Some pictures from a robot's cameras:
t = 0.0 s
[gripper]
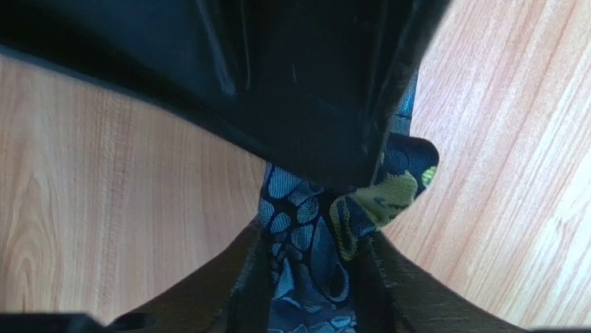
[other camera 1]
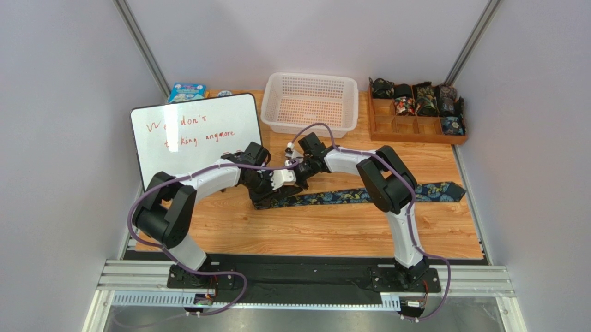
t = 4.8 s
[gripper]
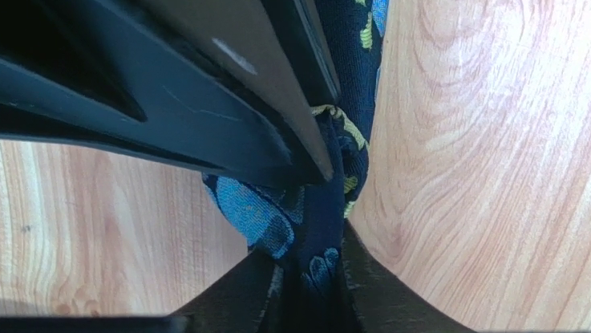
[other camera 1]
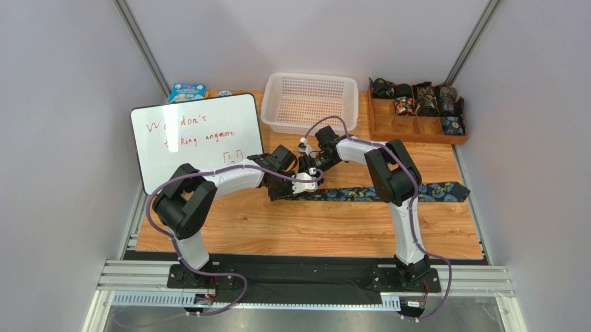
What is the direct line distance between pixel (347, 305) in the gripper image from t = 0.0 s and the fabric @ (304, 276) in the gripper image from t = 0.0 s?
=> Looks like 1.4 centimetres.
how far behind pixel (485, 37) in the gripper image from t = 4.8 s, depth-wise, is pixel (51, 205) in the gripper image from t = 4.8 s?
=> Roughly 4.2 centimetres farther from the camera.
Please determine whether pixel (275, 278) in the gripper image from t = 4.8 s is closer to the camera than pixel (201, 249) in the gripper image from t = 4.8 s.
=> Yes.
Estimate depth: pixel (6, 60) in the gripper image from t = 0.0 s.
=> About 14.1 centimetres.
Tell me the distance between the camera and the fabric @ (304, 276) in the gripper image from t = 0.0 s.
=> Somewhere near 13.8 centimetres.
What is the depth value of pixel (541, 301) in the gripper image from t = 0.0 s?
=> Somewhere near 18.1 centimetres.
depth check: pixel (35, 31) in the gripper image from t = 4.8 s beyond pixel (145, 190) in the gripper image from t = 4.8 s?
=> No.
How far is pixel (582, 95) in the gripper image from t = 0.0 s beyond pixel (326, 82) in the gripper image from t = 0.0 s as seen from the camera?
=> by 7.6 centimetres
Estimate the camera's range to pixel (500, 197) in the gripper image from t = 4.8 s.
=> About 14.2 centimetres from the camera.
